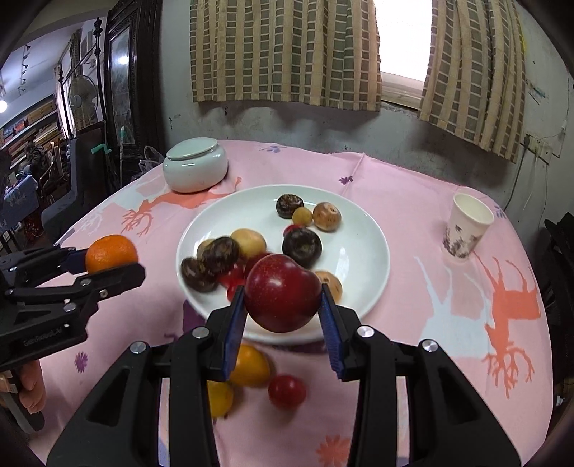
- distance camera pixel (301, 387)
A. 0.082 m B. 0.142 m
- B
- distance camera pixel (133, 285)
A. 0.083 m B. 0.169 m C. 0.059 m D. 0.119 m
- D
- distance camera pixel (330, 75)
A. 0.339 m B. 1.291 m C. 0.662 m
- C
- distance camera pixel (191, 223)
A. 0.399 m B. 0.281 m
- B
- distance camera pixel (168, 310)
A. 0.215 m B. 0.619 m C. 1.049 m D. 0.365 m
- A
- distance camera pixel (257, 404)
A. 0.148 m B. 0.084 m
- A
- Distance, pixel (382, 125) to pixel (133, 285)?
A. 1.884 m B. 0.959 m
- B
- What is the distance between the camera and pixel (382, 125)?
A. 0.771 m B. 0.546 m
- A
